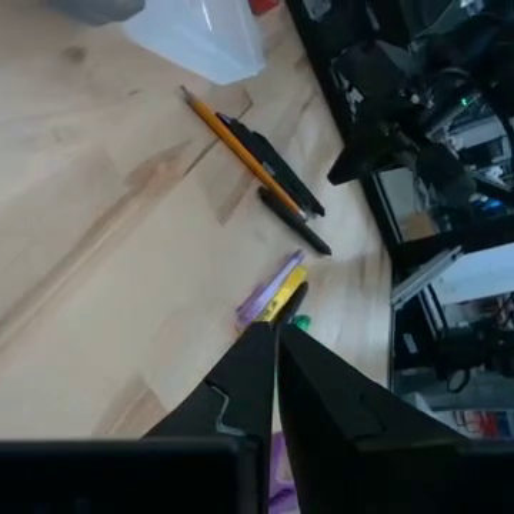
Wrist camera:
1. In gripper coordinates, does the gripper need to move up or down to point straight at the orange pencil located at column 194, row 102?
up
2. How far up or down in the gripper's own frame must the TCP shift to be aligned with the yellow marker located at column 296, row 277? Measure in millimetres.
85 down
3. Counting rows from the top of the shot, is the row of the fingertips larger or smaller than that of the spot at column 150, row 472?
Smaller
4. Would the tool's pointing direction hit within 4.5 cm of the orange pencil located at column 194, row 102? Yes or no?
No
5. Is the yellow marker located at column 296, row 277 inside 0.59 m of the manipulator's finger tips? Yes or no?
Yes
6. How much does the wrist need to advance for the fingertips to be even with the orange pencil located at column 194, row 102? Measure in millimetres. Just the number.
228
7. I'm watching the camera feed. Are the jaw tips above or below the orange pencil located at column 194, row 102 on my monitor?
Below
